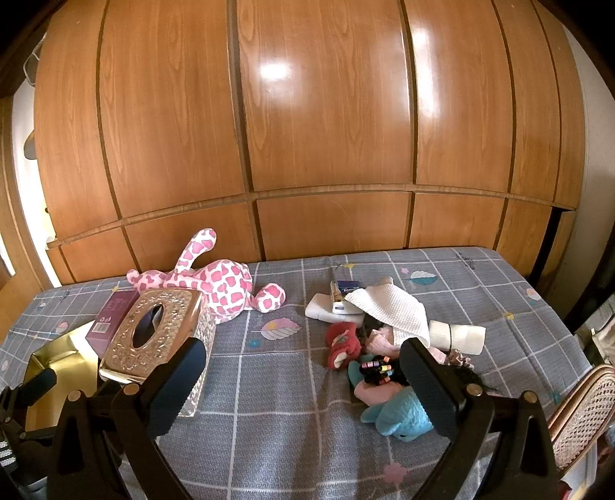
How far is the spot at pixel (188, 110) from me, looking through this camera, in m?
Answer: 0.367 m
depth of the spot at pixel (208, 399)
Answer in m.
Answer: 0.263 m
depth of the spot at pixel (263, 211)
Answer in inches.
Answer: 19.9 in
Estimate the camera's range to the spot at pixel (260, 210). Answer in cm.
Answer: 50.4 cm
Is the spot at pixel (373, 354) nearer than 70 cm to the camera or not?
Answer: yes
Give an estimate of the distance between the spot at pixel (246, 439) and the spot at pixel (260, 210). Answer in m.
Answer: 0.436 m
